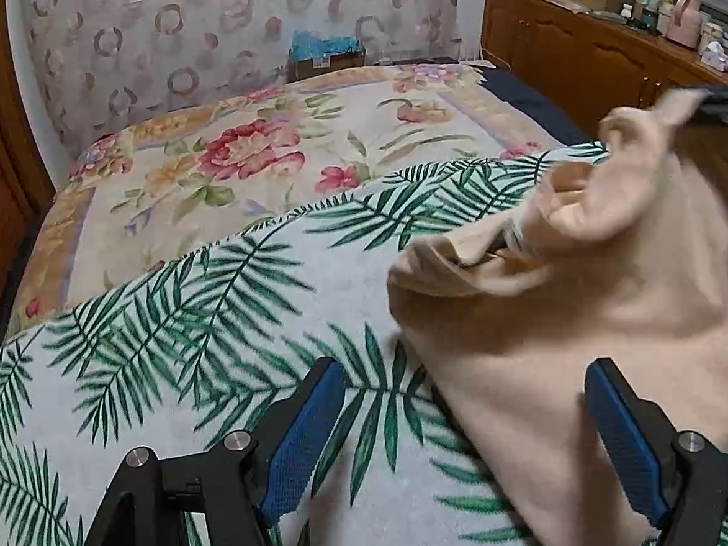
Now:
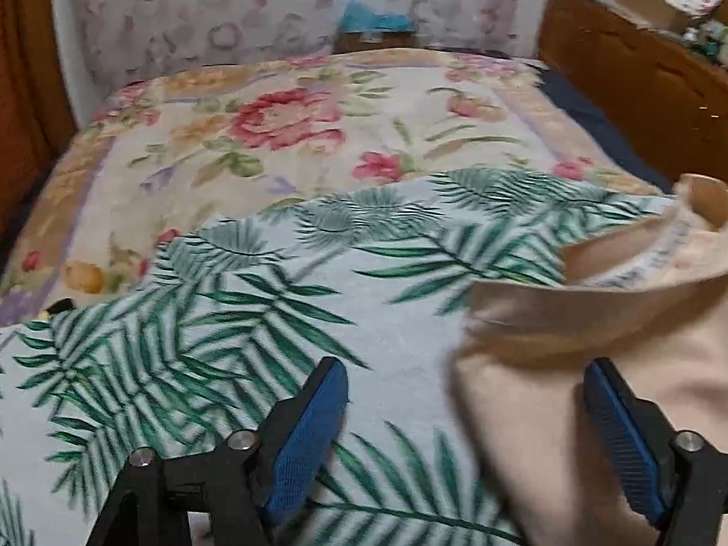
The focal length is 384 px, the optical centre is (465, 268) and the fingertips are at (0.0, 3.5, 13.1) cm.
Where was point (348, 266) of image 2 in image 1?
[302, 228]
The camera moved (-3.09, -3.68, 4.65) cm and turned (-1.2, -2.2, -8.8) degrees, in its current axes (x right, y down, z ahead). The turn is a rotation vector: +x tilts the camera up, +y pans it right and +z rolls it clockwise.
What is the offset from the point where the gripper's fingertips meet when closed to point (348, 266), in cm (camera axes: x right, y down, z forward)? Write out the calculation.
In image 1: (302, 228)
Lens distortion: small
With the camera's turn undone = (302, 228) rotated by (1.2, 2.2, 8.8) degrees = (327, 197)
Shift in y = 197 − 266 = -69 px
Pixels from centre = 197 − 268 = -71 px
Depth = (focal length × move down − pixels from centre × move ahead) / shift = (384 × (-3.68) − (-71) × 4.65) / (-69) = (-1413.12 − (-330.15)) / (-69) = -1082.97 / (-69) = 15.7 cm
Right of the camera = (x − centre x) × depth / focal length = (348 − 465) × 15.7 / 384 = -4.8 cm
Down from the camera = (y − centre y) × depth / focal length = (266 − 268) × 15.7 / 384 = -0.1 cm
From the fingertips = (right, down, depth) − fingertips = (-4.8, -0.1, 15.7) − (0.0, 3.5, 13.1) = (-4.8, -3.6, 2.6) cm
Would closing now pinch that exact spot? no
